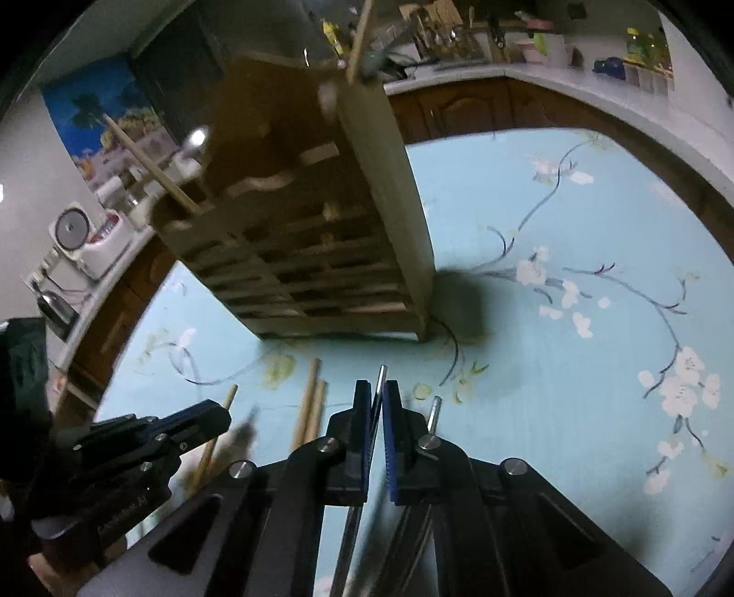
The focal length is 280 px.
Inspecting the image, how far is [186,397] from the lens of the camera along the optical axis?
0.189 metres

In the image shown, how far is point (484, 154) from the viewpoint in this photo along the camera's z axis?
0.252m

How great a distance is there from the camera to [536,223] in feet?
0.549

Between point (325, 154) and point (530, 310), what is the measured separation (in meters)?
0.123

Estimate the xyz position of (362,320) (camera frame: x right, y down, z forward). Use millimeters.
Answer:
(-4, 3, 147)

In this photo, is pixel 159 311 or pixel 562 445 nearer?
pixel 562 445

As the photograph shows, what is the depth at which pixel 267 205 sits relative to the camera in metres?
0.097

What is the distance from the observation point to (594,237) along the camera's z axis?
0.462 ft

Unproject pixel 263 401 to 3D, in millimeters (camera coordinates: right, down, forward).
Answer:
(-66, 53, 160)

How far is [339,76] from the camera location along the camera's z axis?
93mm

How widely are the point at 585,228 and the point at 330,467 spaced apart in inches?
8.15

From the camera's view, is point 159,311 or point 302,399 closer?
point 302,399

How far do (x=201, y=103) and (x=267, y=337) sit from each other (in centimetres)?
193.5

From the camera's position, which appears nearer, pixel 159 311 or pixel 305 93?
pixel 305 93

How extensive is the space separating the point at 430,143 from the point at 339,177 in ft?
0.987

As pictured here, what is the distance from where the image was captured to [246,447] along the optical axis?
5.64 inches

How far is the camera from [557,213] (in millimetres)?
166

